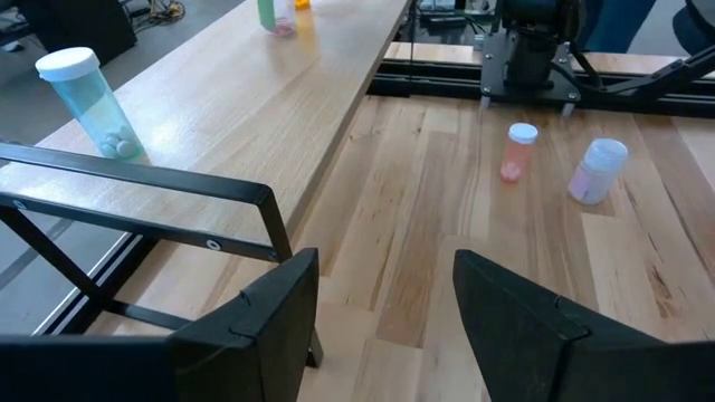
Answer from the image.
Query: Which piece, left or right, would the bar at (168, 178) land in if the picture were sliced top to bottom at a point between the bar at (168, 178) and the pale bottle at (599, 169)?
Result: Left
Query: In the image, which direction should the bar at (168, 178) be nudged to increase its distance from the pink bottle at (516, 151), right or left?
Result: Left
Query: Bucketing x into two bins where bin 0 is the left half, which does the pale bottle at (599, 169) fall in, column 0 or column 1?
Result: Column 1
Query: Which fits the blank to make this true, farther from or closer to: 'the pale bottle at (599, 169) is ___ the camera than the bar at (168, 178)'?
Result: Farther from
